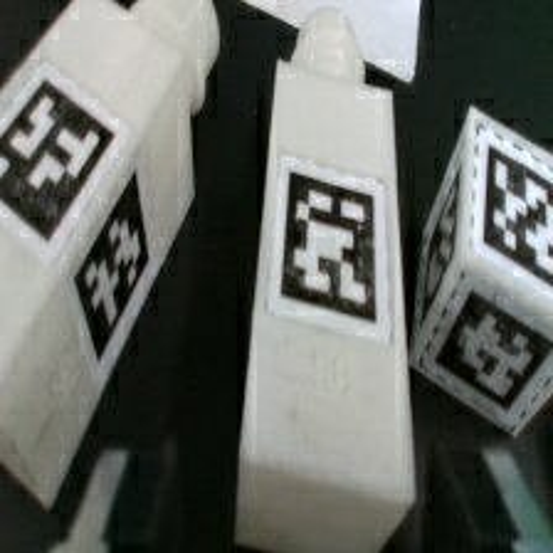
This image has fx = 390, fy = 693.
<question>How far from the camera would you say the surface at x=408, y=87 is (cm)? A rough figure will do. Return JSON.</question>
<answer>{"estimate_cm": 15}</answer>
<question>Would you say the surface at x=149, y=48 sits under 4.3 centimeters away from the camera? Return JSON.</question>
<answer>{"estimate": false}</answer>
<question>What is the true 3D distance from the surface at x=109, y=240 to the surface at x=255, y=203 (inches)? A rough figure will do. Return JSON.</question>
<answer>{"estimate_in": 2}</answer>
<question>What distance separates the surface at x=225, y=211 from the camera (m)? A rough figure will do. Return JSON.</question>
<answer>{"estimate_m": 0.12}</answer>
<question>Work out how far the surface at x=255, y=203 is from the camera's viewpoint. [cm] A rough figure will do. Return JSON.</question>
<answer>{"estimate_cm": 12}</answer>
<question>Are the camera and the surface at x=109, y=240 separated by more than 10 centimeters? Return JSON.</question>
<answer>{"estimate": false}</answer>
